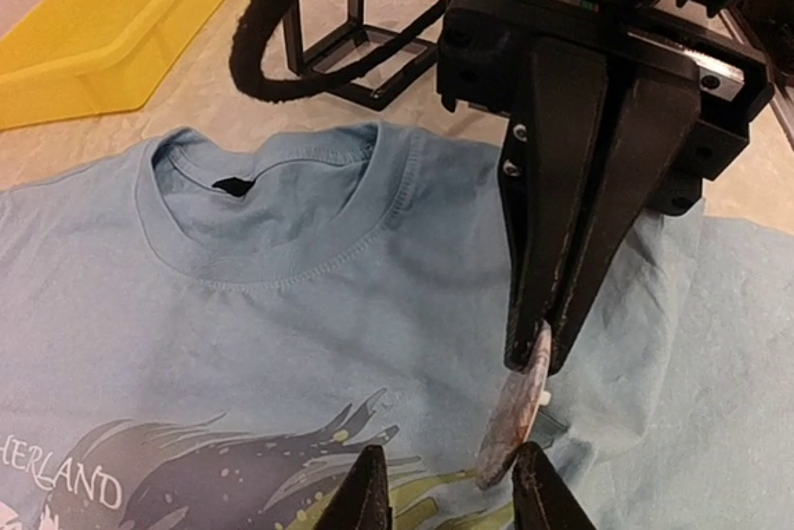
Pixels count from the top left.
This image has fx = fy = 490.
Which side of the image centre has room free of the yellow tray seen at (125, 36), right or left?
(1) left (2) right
(2) right
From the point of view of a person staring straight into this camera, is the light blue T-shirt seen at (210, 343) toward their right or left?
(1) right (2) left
(1) right
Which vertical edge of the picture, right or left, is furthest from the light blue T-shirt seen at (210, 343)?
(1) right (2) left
(1) right
